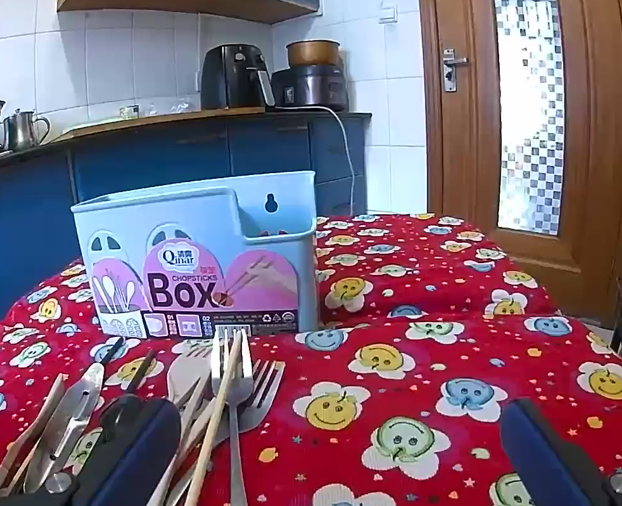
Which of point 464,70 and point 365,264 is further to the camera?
point 464,70

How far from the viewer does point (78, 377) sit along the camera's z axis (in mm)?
228

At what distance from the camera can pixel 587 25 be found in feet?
3.146

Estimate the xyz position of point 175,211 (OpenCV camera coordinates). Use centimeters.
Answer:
(-9.1, -2.9, 25.0)

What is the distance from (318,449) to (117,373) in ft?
0.509

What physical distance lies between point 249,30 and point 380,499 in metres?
1.955

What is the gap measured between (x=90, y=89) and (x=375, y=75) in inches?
44.94

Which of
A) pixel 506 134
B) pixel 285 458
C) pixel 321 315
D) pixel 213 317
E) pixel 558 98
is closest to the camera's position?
pixel 285 458

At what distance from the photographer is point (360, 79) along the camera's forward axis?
5.209 feet

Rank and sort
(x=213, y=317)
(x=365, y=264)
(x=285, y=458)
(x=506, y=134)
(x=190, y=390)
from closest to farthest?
(x=285, y=458) < (x=190, y=390) < (x=213, y=317) < (x=365, y=264) < (x=506, y=134)

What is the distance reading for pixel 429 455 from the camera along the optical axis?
0.145m

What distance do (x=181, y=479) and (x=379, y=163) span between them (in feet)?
5.363

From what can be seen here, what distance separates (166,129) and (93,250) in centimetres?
71.3

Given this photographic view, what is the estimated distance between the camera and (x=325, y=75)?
1464 mm

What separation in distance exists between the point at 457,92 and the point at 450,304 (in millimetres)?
1328

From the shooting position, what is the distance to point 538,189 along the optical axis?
4.229 feet

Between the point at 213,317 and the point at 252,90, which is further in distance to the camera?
the point at 252,90

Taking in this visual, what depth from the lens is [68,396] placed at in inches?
7.71

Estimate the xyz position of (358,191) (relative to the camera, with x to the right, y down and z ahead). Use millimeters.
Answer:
(205, -270, 1671)

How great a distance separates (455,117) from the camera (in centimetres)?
140.1

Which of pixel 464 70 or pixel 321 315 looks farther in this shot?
pixel 464 70

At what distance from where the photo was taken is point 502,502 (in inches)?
4.46

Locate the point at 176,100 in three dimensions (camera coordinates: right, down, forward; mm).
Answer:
(-546, -621, 1422)
